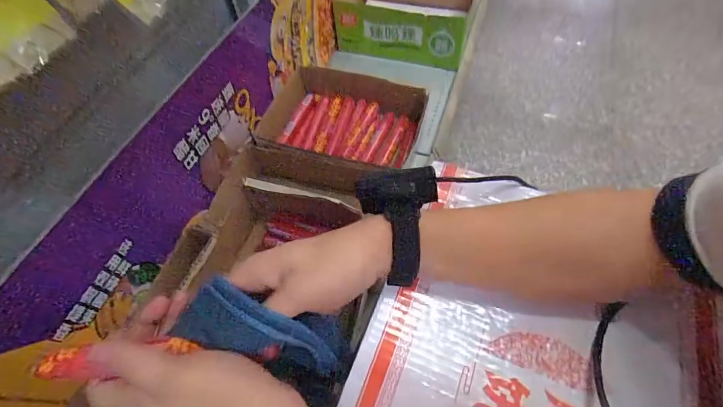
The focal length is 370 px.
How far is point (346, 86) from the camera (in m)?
0.824
